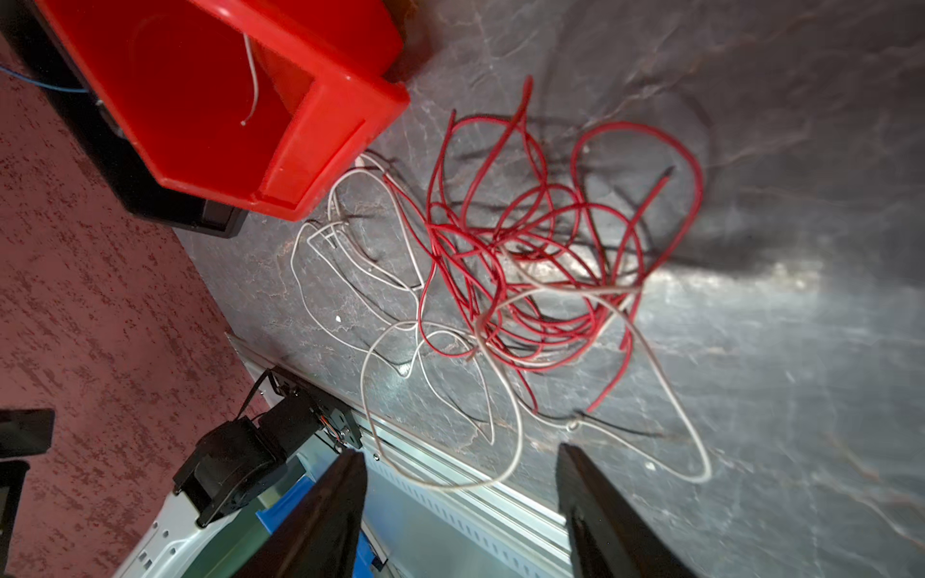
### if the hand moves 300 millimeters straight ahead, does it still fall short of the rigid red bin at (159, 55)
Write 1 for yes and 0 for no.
0

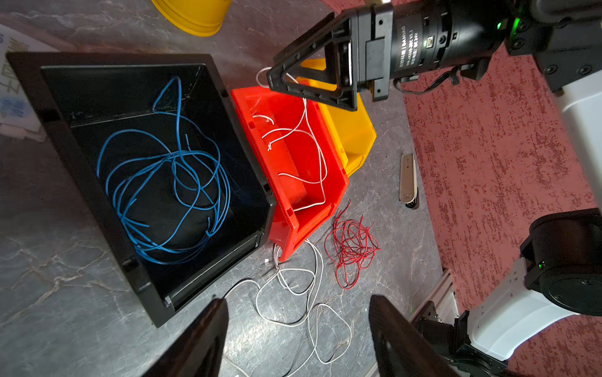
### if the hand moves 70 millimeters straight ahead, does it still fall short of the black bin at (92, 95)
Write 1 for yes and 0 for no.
1

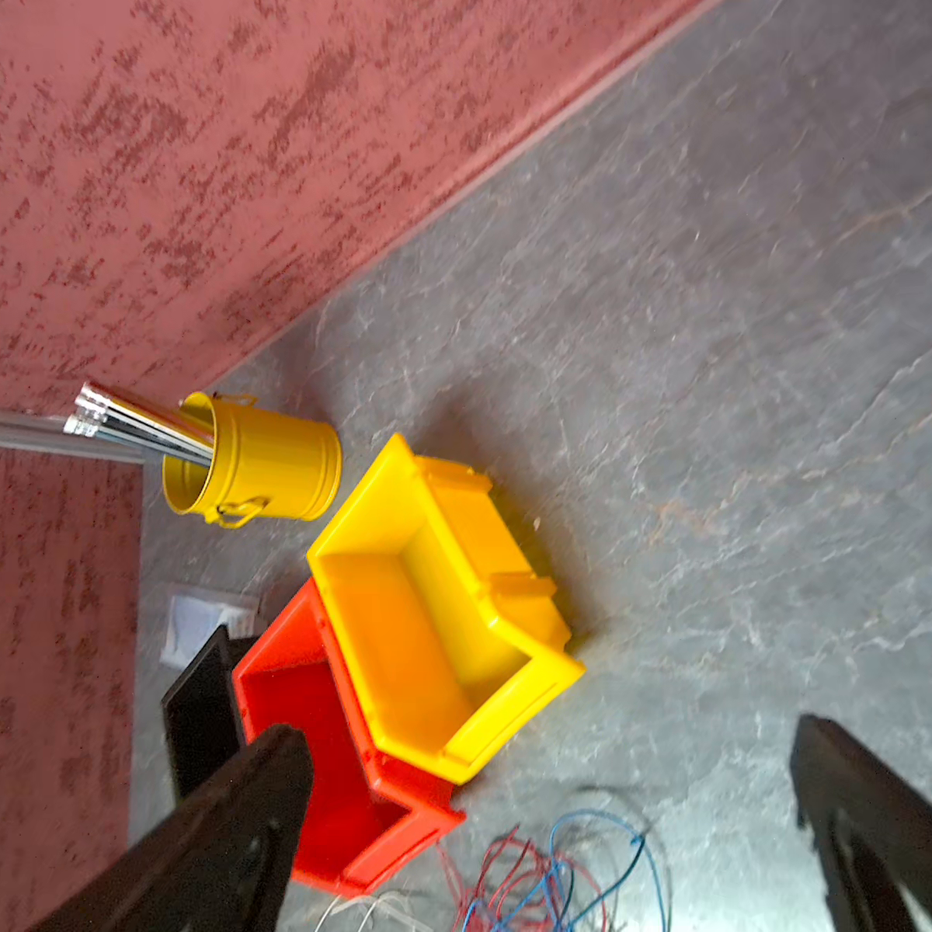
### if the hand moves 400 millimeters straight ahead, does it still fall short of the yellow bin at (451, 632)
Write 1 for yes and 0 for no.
0

